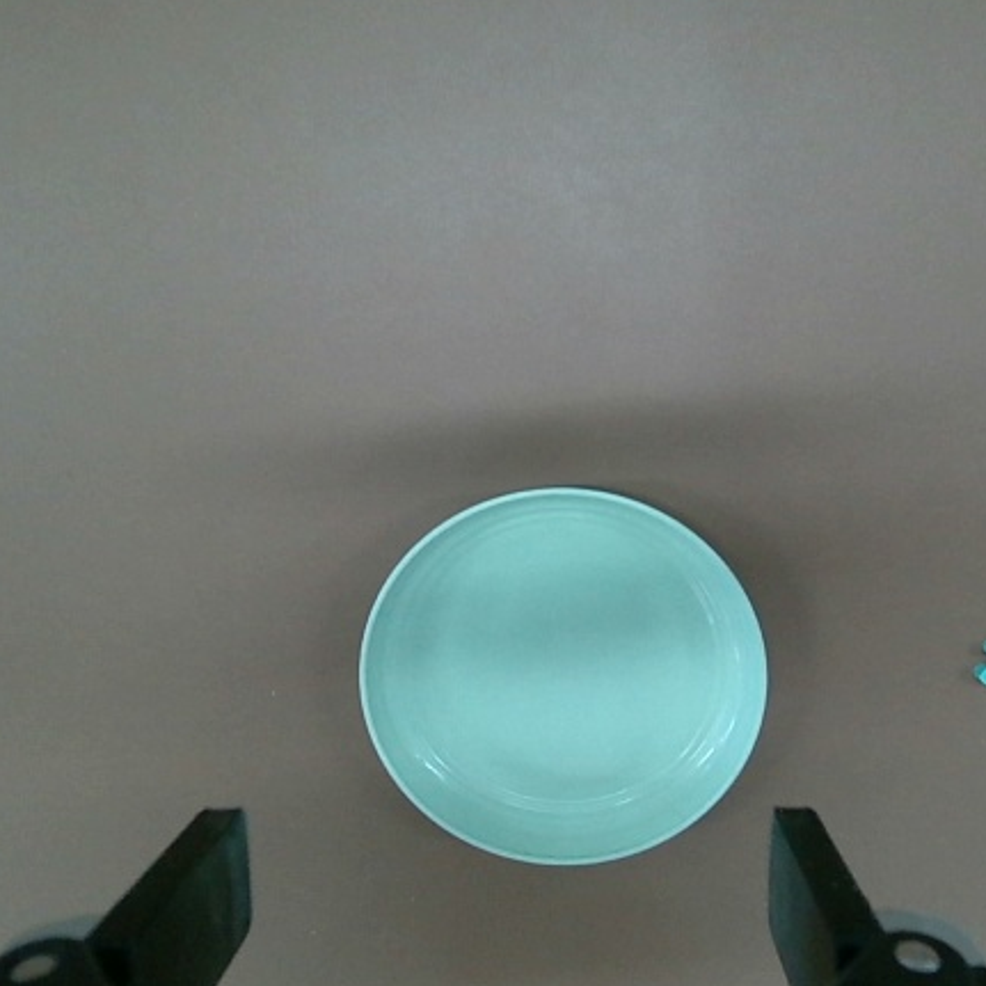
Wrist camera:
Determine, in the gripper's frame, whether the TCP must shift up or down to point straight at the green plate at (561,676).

down

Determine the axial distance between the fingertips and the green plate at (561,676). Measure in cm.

roughly 28.3 centimetres

